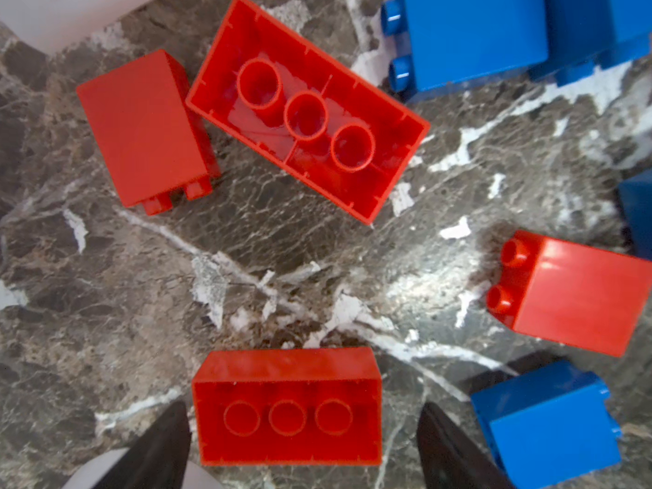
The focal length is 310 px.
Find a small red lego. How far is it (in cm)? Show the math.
Position in the image: (570, 293)
Opposite edges: (558, 342), (582, 245)
Span in the image = √((582 - 558)² + (342 - 245)²) = 100 px
Real span ≈ 3.1 cm
Depth = focal length × real span / span in the image = 310 × 3.1 / 100 = 9.6 cm
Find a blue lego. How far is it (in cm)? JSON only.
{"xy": [551, 432], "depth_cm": 11.0}
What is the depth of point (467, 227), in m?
0.116
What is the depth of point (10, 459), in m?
0.144
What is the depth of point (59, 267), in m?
0.127
